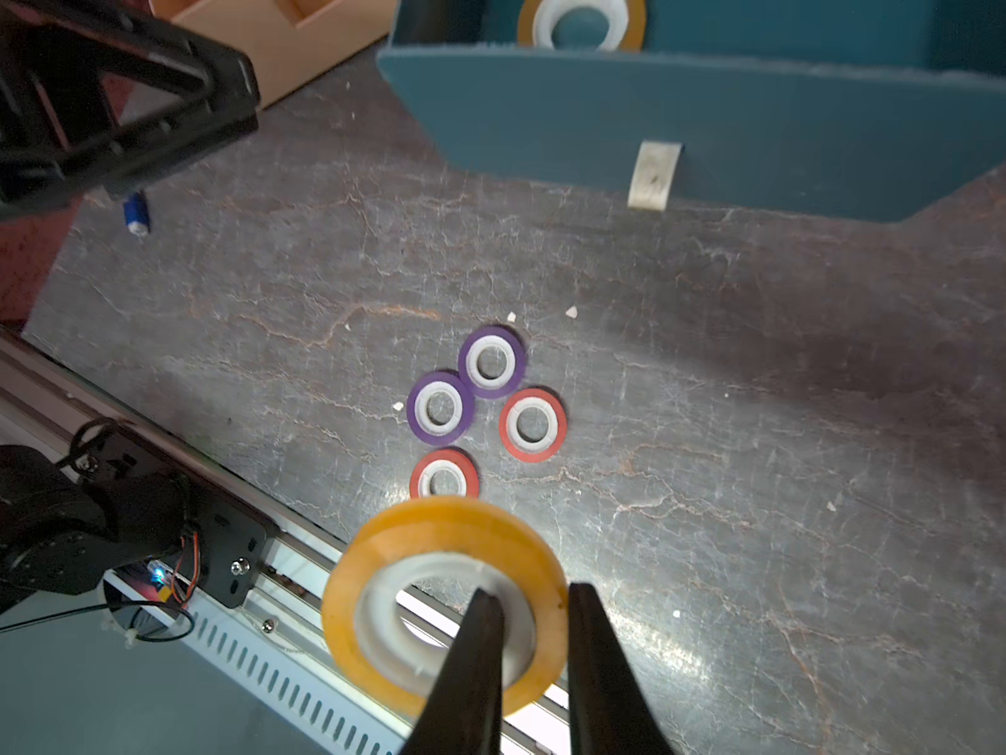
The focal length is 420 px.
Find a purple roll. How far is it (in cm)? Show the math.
Position in the image: (495, 336)
Edges: (492, 326), (492, 398)
Size in pixels = 398 − 326 = 72 px
Real size ≈ 5.3 cm
Distance = focal length × real size ÷ size in pixels = 420 × 5.3 ÷ 72 = 30.9 cm
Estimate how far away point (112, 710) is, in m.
0.364
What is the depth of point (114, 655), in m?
0.369
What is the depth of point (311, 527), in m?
0.355
